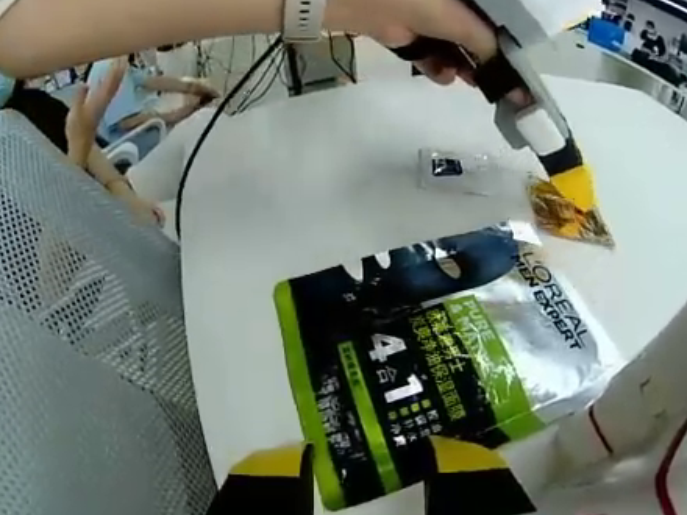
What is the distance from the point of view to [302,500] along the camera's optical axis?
73mm

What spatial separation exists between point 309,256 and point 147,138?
114.3 centimetres

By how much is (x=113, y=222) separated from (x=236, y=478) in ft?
0.589

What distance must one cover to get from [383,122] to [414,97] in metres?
0.093

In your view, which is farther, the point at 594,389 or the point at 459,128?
the point at 459,128

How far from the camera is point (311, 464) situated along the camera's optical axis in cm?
9.6

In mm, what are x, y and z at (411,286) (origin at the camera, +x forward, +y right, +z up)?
(167, 35, -15)

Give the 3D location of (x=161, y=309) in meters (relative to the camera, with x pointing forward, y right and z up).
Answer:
(0.183, -0.114, -0.029)

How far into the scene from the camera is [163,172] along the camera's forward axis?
0.746 m

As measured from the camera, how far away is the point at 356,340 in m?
0.149

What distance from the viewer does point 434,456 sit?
0.088 meters

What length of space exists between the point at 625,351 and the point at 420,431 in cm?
12.3

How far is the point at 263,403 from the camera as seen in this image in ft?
0.441

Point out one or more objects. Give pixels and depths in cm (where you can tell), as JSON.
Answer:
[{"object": "small clear sachet", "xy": [450, 166]}, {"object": "gold sachet", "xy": [573, 223], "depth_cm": 19.4}]

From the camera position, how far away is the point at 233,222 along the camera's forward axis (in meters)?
0.226

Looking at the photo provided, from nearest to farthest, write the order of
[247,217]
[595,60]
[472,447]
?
1. [472,447]
2. [247,217]
3. [595,60]

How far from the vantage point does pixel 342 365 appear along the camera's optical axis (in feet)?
0.466

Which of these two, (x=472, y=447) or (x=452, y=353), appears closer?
(x=472, y=447)
